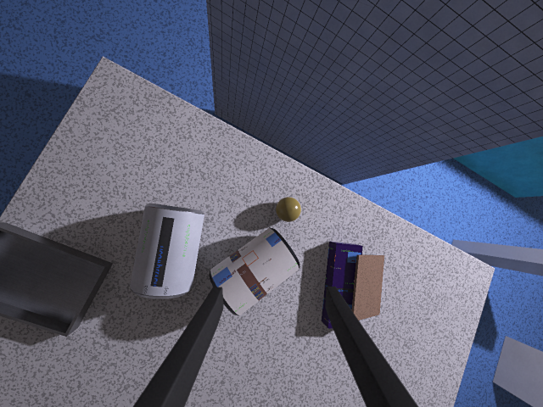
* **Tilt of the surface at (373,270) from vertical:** 67°
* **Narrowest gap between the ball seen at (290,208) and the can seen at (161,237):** 107 mm
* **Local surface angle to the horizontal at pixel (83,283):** 0°
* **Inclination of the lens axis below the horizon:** 77°
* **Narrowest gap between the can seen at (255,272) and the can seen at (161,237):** 20 mm
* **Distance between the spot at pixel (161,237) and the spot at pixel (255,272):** 121 mm
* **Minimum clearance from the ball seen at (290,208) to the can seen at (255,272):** 21 mm
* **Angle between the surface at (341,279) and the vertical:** 90°
